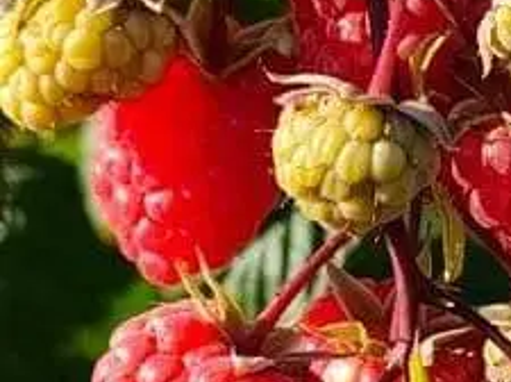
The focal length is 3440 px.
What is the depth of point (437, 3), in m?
0.28
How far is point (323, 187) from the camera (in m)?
0.27
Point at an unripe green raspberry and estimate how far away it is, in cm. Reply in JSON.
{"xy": [350, 158], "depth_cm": 26.7}
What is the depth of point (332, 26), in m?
0.29
